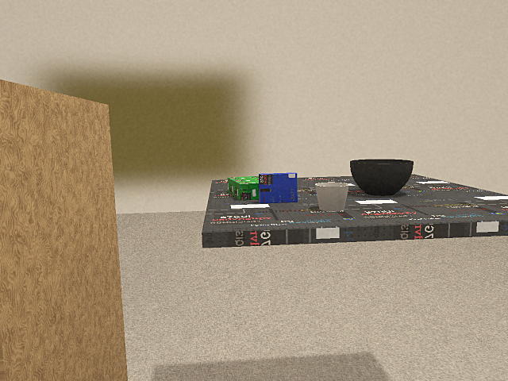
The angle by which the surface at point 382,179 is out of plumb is 23 degrees.
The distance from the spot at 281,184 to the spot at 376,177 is 23.8 cm.
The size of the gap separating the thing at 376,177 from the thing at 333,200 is 14.2 cm.
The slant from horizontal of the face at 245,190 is 90 degrees.
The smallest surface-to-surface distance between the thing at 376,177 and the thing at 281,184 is 16.7 cm.
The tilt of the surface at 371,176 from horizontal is 72 degrees.
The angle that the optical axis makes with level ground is 8 degrees.
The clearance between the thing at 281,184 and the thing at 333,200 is 7.5 cm.
